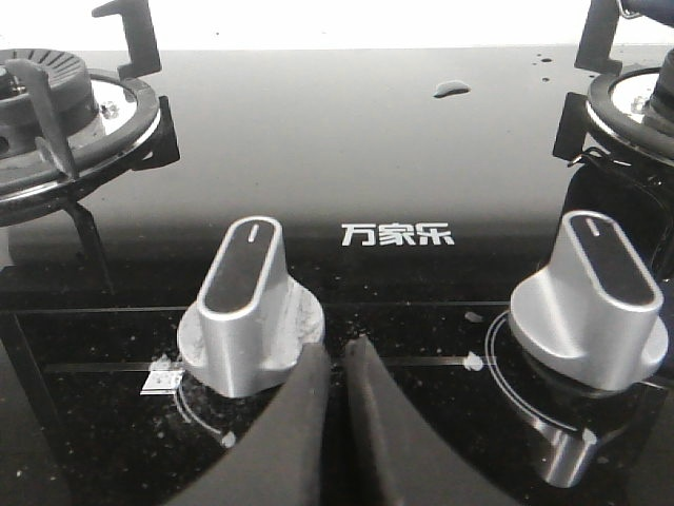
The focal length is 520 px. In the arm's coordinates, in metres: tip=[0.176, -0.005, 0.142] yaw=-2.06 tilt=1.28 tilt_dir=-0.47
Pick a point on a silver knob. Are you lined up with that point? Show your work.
Silver knob: pixel (249, 306)
Spot straight below the gripper: (339, 465)
Offset right in the image: about -0.021 m
Offset up in the image: about 0.018 m
Image right, in the arm's axes = (cos(yaw), sin(yaw)) = (cos(-2.06), sin(-2.06)) = (-0.470, -0.883)
Image up, in the arm's axes = (-sin(yaw), cos(yaw)) = (0.883, -0.470)
Move = offset right * image right + offset up * image up = -0.021 * (-0.470, -0.883) + 0.018 * (0.883, -0.470) = (0.026, 0.010) m
New position = tip + move = (0.176, -0.005) + (0.026, 0.010) = (0.202, 0.005) m
Length of the move = sqrt(0.026^2 + 0.010^2) = 0.028 m
Lined up (within 0.02 m)? 0.028 >= 0.02, so no
